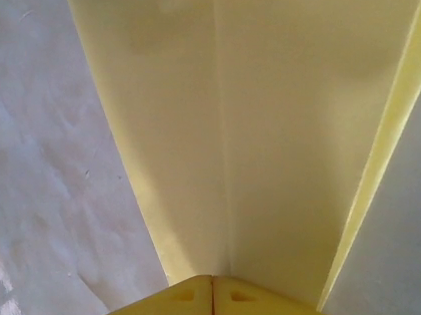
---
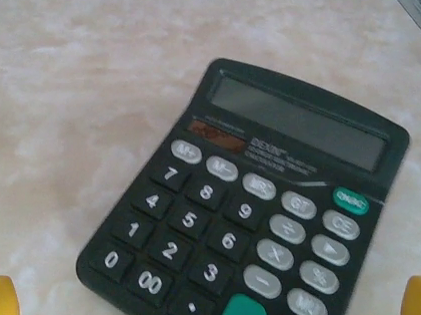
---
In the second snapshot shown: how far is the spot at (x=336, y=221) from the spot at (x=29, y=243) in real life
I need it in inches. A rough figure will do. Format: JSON {"answer_in": 6}
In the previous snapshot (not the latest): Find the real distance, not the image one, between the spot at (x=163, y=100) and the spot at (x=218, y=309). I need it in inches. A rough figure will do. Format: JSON {"answer_in": 2}
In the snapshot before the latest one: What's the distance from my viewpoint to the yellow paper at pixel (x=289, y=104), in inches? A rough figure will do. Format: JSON {"answer_in": 3}
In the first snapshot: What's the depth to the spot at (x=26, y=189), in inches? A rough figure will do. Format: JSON {"answer_in": 6}
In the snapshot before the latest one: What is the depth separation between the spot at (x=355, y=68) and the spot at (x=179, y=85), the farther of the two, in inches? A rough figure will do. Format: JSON {"answer_in": 1}
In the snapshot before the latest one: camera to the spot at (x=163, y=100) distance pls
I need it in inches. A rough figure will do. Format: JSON {"answer_in": 4}
